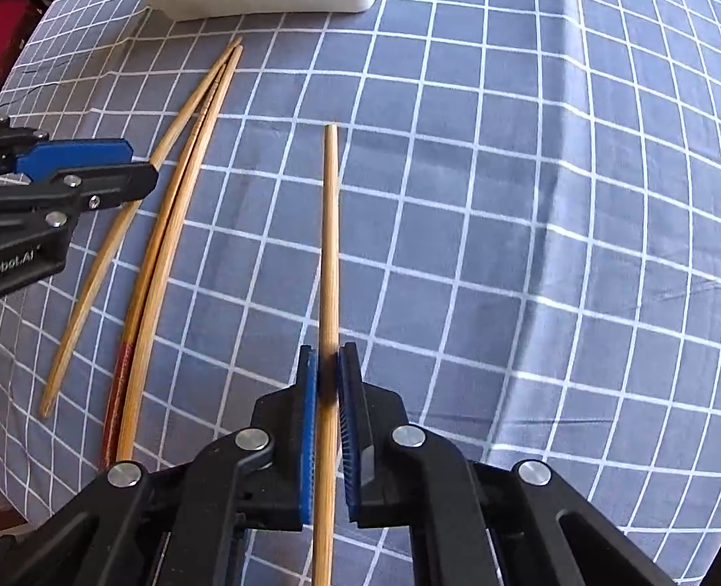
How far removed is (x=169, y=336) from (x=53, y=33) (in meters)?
0.291

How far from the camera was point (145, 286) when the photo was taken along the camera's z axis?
0.154 meters

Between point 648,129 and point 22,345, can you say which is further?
point 22,345

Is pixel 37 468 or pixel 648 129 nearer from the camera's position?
pixel 648 129

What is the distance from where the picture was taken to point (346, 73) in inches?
6.02

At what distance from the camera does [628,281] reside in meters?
0.124

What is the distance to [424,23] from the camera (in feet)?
0.492

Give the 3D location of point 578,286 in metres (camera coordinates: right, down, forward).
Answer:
(0.076, -0.001, 0.128)

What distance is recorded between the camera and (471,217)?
0.451 feet

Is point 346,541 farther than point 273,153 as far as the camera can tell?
No

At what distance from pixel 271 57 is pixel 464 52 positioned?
8.7 centimetres

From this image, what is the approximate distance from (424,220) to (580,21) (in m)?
0.127

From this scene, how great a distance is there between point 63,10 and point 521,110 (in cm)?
36.4

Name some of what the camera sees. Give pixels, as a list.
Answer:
- single chopstick [329,250]

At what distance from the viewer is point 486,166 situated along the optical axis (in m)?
0.138

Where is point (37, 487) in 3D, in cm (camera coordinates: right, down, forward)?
(-17.8, 11.8, 15.7)

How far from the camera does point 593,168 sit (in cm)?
13.1

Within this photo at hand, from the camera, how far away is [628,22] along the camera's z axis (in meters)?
0.132
